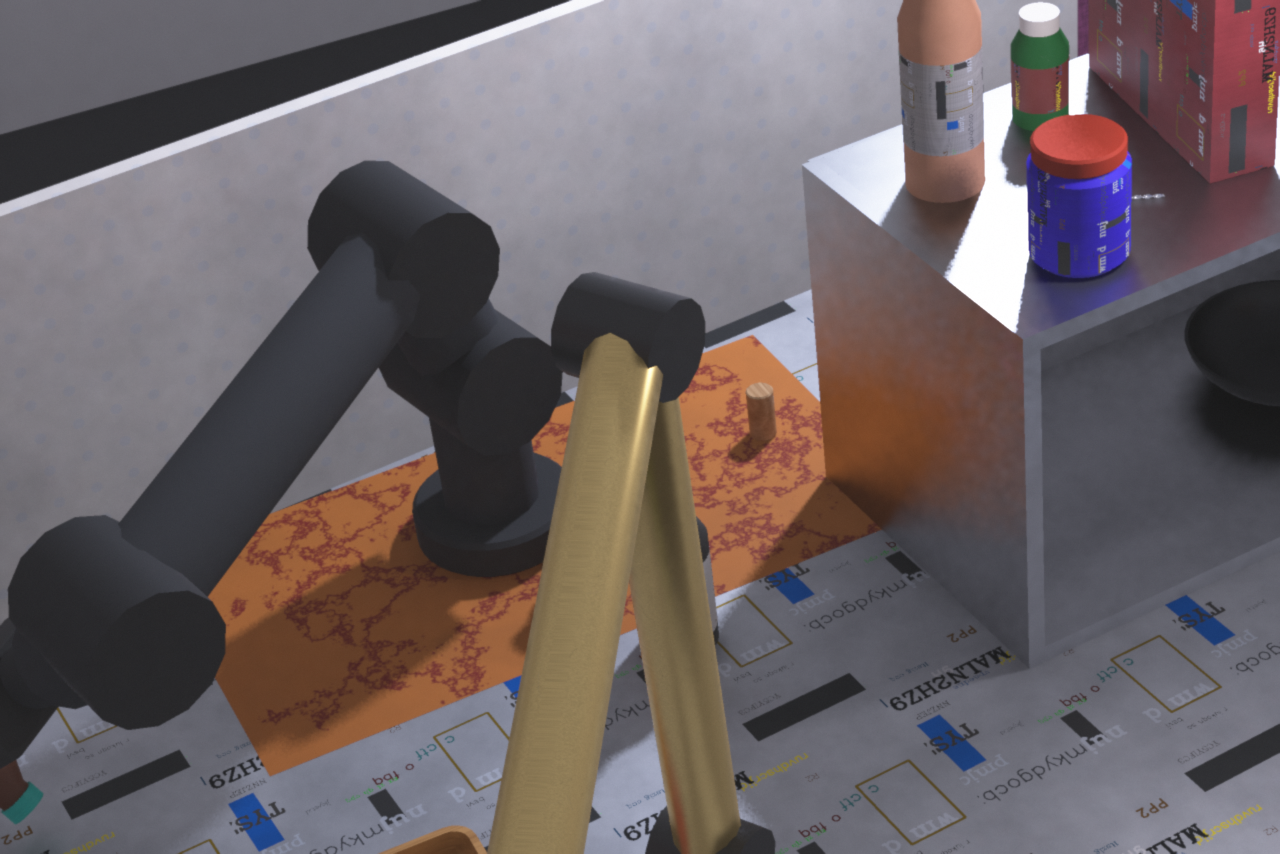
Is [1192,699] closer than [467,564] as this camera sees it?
Yes

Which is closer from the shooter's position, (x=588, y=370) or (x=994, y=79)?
(x=588, y=370)

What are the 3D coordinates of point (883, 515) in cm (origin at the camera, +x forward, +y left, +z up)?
(209.8, -19.5, -7.1)

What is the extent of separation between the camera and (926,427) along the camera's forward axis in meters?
1.97

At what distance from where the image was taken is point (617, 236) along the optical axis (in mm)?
2683

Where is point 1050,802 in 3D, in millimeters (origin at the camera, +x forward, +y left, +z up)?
(1849, -290, -266)

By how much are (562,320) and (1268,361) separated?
3.140 feet

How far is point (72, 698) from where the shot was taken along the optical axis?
173.4cm

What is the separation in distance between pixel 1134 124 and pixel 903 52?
224 millimetres

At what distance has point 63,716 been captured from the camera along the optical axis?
2032 millimetres

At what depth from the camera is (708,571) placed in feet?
6.49

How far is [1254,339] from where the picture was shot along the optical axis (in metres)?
2.23

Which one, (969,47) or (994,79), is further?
(994,79)

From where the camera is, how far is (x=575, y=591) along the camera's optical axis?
51.51 inches

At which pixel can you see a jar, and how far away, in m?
[1079, 195], 1.788 m

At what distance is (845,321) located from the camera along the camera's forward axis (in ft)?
6.65

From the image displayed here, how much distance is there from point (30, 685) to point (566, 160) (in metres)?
1.03

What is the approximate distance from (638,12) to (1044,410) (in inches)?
25.04
